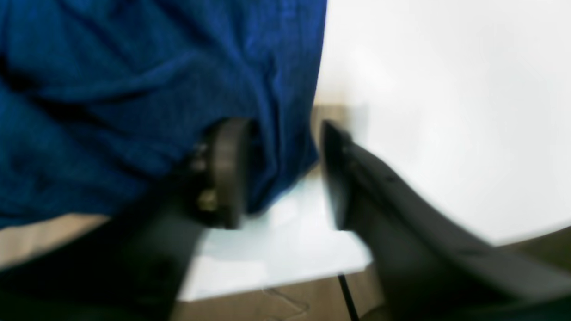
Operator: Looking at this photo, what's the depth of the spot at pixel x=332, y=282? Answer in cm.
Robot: Approx. 111.8 cm
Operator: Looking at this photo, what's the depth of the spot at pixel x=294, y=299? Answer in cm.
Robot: Approx. 113.5 cm
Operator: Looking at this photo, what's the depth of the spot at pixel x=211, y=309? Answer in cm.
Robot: Approx. 112.3 cm
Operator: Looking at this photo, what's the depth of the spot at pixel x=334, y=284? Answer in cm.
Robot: Approx. 112.1 cm
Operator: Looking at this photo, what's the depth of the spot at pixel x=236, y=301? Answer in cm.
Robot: Approx. 111.5 cm
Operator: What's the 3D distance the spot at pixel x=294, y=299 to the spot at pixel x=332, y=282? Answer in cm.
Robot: Approx. 18.8 cm
